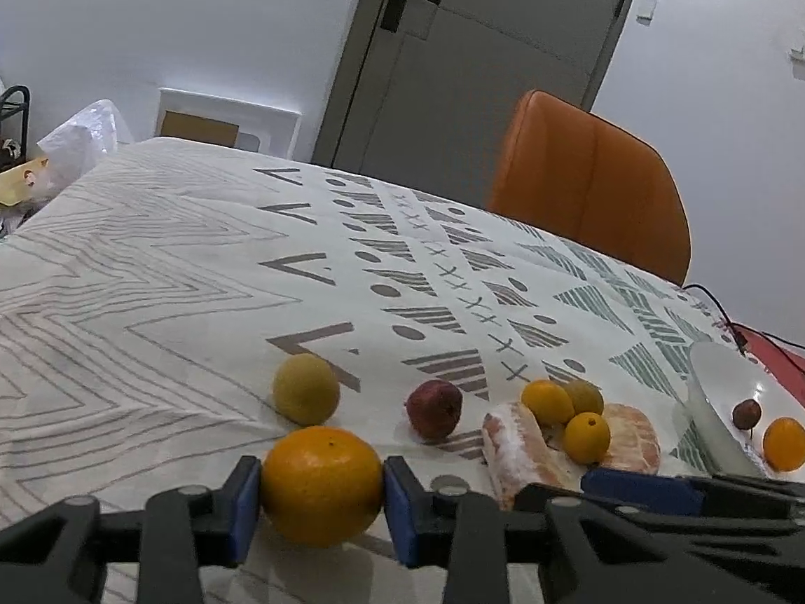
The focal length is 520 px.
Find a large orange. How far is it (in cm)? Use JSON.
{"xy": [322, 485], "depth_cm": 13.2}
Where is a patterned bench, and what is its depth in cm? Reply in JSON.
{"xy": [106, 326], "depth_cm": 21.6}
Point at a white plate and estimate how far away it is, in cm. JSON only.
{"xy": [710, 415], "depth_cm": 24.6}
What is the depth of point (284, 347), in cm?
23.5
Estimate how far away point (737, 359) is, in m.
0.34
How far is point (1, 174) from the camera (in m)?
1.30
